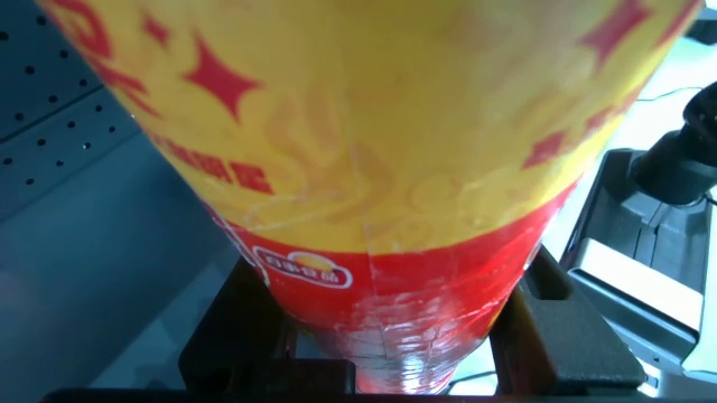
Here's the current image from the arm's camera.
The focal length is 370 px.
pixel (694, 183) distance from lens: 40 cm.
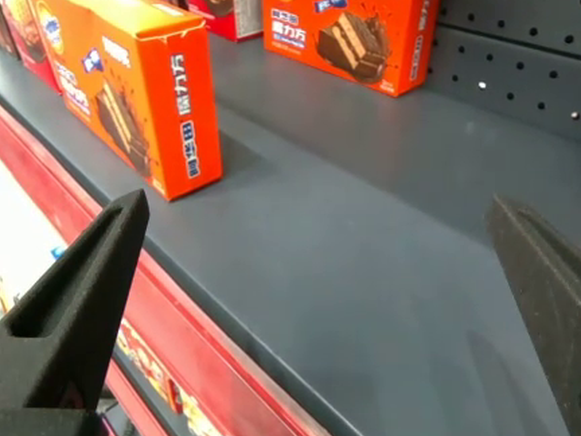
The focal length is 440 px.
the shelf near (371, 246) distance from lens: 26 cm.
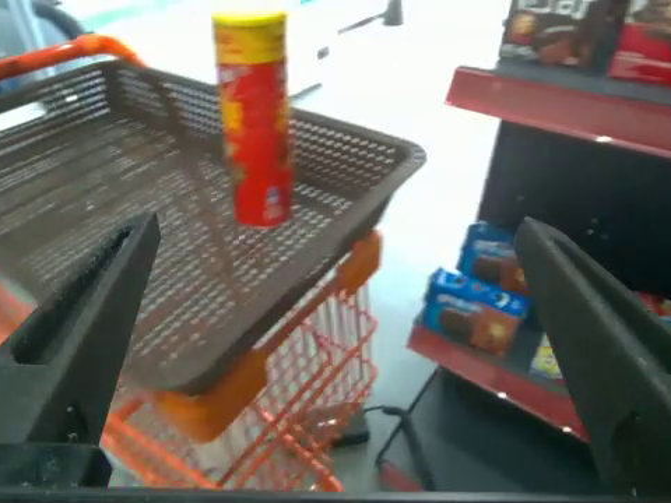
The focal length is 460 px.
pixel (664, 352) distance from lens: 9 cm.
